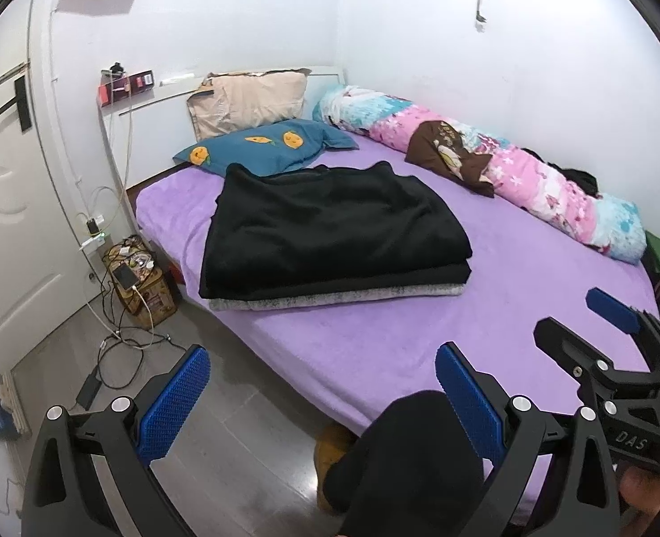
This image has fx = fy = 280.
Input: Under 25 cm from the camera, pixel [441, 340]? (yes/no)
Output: No.
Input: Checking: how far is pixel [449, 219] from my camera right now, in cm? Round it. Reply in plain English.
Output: The depth of pixel [449, 219] is 57 cm.
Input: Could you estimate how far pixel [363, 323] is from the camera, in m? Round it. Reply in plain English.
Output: From where the picture was taken, pixel [363, 323] is about 0.51 m away.
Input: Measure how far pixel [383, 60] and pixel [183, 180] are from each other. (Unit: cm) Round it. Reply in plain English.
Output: As the crow flies, pixel [383, 60] to pixel [183, 180] is 138 cm.
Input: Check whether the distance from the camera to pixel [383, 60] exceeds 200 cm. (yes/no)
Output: No.
